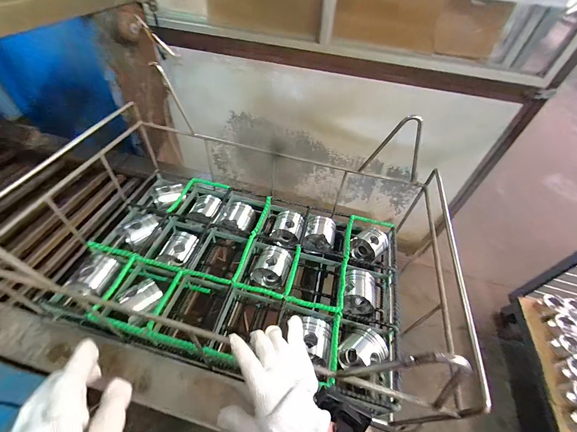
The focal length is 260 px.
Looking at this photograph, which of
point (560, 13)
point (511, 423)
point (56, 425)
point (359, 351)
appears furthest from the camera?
point (511, 423)

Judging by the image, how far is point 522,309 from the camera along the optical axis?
134.2cm

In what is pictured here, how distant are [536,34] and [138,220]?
1405mm

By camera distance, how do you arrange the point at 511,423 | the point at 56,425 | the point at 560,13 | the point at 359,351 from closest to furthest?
the point at 56,425, the point at 359,351, the point at 560,13, the point at 511,423

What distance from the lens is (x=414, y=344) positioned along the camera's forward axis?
3.830 ft

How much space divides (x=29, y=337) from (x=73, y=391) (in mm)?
514

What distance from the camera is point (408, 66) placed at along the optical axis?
1.09 m

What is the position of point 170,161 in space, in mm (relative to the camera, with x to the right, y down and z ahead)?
(-519, -241, 1160)

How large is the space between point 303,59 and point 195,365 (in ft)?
3.95

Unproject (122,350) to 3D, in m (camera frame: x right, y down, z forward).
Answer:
(-0.346, 0.282, 0.552)

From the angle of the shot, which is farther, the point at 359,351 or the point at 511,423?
the point at 511,423

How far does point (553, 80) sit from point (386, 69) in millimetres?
580

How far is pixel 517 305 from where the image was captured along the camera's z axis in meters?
1.37

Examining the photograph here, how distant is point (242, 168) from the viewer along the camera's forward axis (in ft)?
5.14

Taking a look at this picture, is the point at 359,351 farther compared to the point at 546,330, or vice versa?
the point at 546,330

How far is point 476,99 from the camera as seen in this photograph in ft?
3.46

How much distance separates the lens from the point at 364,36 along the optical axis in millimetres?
1165

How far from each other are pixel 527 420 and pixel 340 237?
113.3 centimetres

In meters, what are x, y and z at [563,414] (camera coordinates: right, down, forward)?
(1.025, 0.743, 0.987)

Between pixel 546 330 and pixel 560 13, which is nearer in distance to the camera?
pixel 560 13

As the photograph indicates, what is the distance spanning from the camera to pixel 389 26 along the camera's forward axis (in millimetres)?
1075

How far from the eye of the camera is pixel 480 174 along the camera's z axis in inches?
50.01

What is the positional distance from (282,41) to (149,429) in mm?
1352
